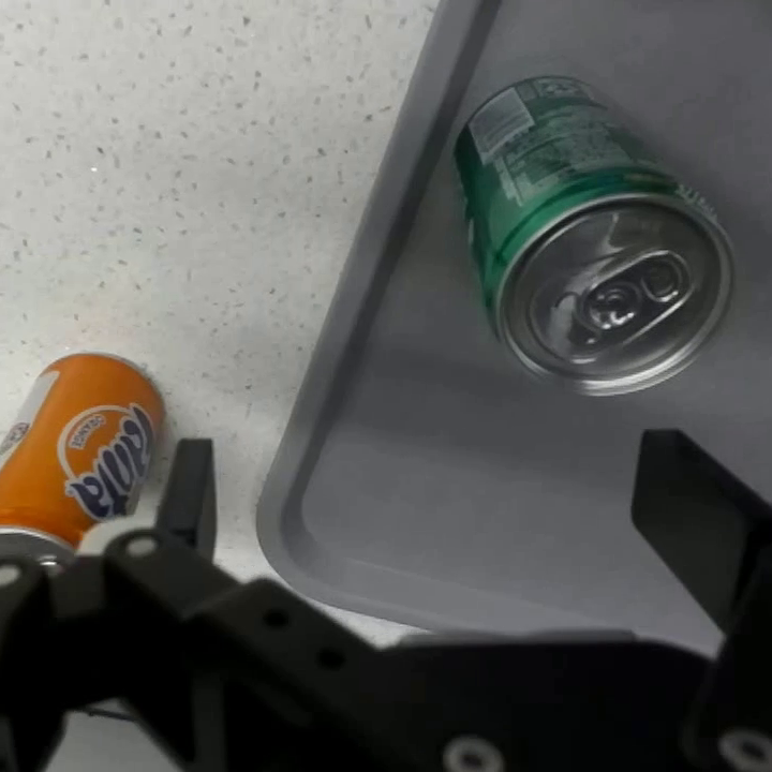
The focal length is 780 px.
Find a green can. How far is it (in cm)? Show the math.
Position in the image: (602, 253)
Endpoints: (493, 325), (658, 162)
Apparent size = √((658 − 493)² + (325 − 162)²) = 232 px
Physical size ≈ 5.3 cm
Depth = focal length × physical size ÷ apparent size = 780 × 5.3 ÷ 232 = 17.8 cm
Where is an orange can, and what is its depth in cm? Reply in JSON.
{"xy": [73, 457], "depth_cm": 27.7}
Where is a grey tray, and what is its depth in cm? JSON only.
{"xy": [445, 505], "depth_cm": 36.5}
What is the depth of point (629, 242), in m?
0.176
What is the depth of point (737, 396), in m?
0.320
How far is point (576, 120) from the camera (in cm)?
21.0
